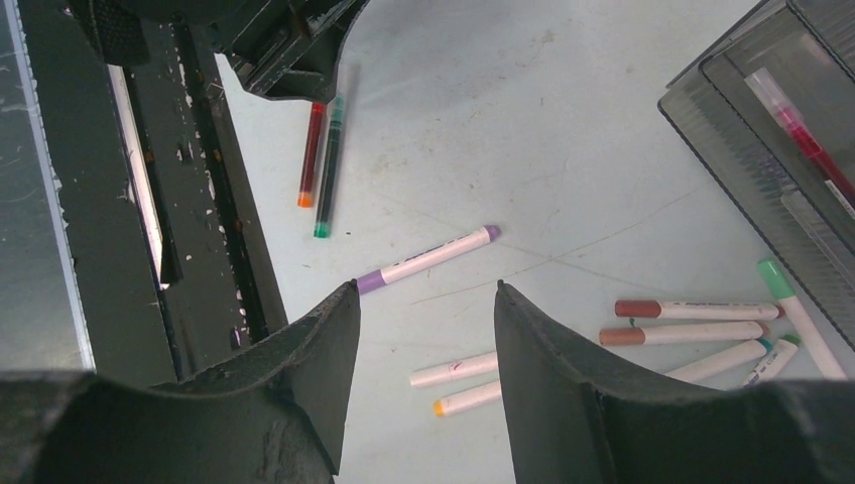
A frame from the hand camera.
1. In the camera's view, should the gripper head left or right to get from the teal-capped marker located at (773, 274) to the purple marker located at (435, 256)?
left
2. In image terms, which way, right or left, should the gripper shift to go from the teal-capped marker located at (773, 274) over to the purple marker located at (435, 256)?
left
